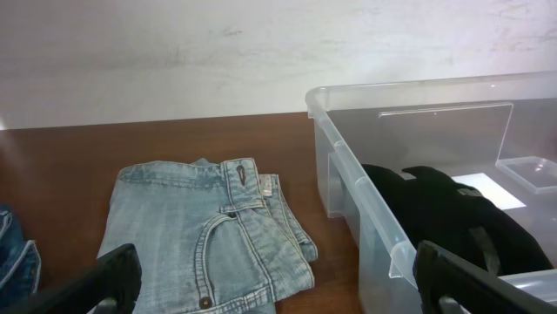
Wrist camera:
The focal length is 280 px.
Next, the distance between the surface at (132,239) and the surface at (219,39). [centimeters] 40.3 centimeters.
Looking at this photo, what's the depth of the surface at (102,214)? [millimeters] 364 millimeters.
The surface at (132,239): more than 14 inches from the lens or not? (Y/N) N.
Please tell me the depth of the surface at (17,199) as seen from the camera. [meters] 0.395 meters.
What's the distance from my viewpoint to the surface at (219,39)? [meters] 0.538 meters.
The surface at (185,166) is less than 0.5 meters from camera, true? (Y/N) Y.
